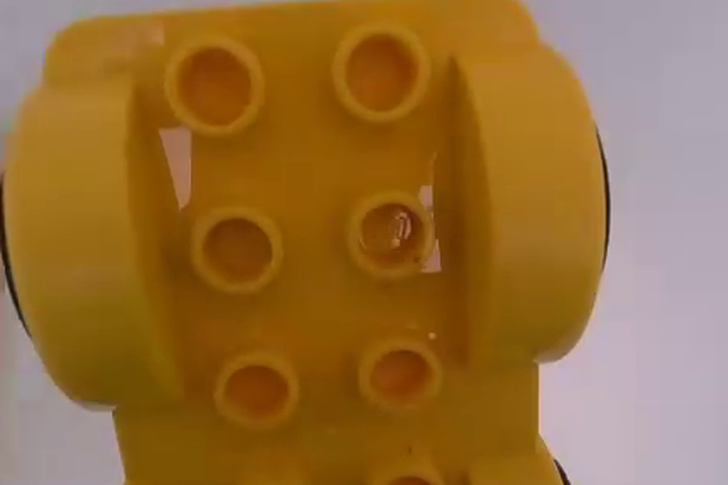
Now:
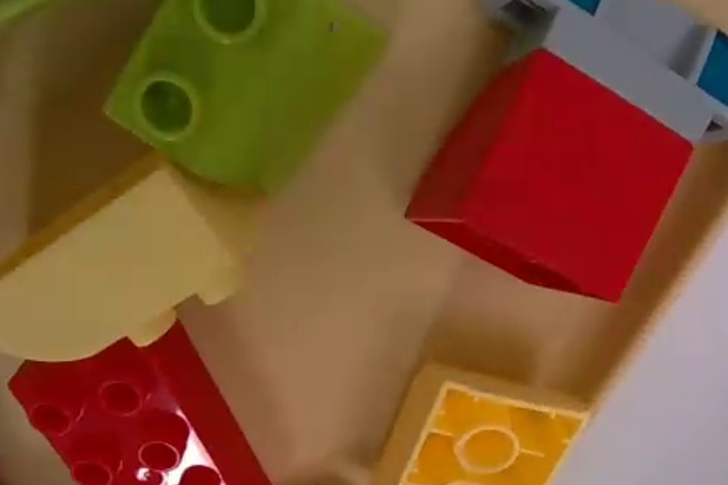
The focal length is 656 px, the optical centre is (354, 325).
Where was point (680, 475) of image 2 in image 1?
out of view
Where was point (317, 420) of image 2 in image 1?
out of view
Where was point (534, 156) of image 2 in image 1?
out of view
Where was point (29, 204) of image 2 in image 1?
out of view
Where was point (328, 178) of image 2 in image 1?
out of view
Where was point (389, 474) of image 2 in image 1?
out of view
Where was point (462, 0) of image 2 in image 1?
out of view
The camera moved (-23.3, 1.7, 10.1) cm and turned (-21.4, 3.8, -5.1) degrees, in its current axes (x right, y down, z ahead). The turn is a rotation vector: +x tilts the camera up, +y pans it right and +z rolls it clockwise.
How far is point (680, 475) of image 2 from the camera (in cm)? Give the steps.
In image 1: out of view, so can't triangulate
Depth by eye ~ 17.6 cm
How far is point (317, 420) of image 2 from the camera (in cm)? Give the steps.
In image 1: out of view, so can't triangulate
Depth by eye ~ 16.6 cm
